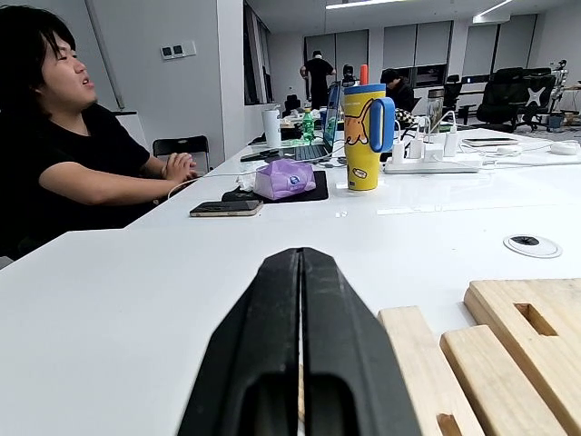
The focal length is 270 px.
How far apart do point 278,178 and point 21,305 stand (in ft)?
1.474

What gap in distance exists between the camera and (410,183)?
0.635m

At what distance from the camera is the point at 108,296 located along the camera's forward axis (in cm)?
32.5

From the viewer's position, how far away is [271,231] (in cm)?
46.1

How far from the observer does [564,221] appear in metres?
0.390

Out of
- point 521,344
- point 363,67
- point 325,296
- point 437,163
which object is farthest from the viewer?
point 437,163

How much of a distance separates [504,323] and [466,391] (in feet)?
0.220

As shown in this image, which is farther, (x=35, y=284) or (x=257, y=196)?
(x=257, y=196)

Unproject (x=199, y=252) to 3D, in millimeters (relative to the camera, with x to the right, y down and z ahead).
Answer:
(-146, 21, 411)

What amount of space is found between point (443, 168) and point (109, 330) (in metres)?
0.724

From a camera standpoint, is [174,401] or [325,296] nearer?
[325,296]

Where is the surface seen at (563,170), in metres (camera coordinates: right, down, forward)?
(0.595, -0.151, 0.609)

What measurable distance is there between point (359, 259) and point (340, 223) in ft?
0.391

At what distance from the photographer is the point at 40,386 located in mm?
216

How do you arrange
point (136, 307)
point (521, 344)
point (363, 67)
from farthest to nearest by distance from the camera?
point (363, 67)
point (136, 307)
point (521, 344)

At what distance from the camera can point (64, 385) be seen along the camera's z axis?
216 mm

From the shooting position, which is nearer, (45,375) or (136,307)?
(45,375)

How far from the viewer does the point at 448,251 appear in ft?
1.139

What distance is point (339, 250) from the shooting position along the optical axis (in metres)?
0.378

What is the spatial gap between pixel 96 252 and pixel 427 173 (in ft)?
2.366

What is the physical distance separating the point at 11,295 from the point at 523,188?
0.834 meters

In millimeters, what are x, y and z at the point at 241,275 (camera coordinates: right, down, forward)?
(-68, 47, 341)

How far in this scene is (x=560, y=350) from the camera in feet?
0.590
